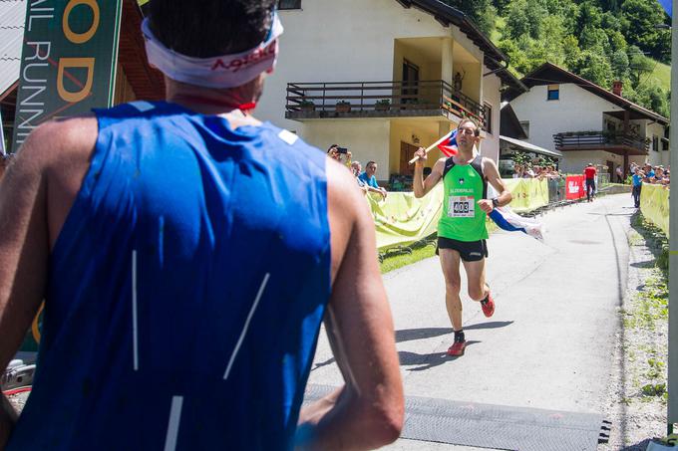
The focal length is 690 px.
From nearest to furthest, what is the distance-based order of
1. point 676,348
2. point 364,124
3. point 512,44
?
point 676,348 → point 364,124 → point 512,44

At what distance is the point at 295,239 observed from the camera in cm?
127

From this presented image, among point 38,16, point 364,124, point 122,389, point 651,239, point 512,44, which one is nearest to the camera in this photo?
point 122,389

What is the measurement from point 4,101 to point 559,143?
52.1m

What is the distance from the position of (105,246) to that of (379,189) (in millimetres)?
11807

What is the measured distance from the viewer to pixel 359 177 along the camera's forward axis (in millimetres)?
13445

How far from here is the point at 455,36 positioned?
1103 inches

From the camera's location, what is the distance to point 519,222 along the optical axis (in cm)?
720

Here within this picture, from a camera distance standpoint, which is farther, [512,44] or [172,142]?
[512,44]

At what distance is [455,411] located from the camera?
484 centimetres

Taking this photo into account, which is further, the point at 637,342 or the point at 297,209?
the point at 637,342

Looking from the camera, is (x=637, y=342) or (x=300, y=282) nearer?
(x=300, y=282)

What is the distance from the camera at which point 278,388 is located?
130 centimetres

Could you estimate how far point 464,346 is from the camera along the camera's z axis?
639 centimetres

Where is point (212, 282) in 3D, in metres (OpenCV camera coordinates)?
(-0.22, 0.10, 1.22)

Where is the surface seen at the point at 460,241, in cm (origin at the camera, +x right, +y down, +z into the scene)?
(115, 15, 655)

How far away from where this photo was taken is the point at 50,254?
3.98ft

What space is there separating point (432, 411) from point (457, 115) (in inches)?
1002

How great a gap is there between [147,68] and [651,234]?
1251 cm

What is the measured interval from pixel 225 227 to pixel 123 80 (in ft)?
32.3

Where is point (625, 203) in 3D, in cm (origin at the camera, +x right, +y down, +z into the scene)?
(1308, -100, 3147)

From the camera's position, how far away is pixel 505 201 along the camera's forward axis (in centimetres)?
657

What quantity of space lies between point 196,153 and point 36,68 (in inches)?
203
